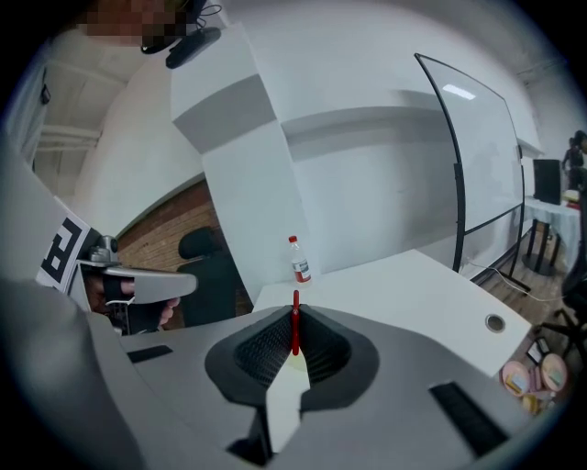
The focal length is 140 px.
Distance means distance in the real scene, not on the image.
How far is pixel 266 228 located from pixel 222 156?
1.210ft

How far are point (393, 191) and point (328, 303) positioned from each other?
0.62 metres

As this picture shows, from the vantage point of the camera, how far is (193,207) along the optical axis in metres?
0.75

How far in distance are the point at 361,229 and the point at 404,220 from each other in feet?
0.82

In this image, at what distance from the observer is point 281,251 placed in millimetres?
595

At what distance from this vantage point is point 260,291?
65.6 cm

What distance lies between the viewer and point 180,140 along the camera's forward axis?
54.2 cm

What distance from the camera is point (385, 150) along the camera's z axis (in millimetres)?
555

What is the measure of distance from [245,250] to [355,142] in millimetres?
729

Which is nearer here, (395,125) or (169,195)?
(395,125)

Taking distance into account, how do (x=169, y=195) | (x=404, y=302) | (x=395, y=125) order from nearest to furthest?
(x=404, y=302)
(x=395, y=125)
(x=169, y=195)

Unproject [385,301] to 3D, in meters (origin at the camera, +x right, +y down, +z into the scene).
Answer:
(0.273, 0.203, 0.355)

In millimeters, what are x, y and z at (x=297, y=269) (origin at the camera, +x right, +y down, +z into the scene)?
(8, 133, 521)

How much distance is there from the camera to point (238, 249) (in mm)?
608

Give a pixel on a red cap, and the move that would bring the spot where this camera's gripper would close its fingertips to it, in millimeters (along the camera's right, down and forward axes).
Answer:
[293, 239], offset (1, -37, 406)

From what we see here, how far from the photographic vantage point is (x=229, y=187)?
54.3 centimetres

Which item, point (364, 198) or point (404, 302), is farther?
point (364, 198)

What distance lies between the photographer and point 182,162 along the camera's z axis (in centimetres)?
57.3

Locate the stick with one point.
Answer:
(295, 322)
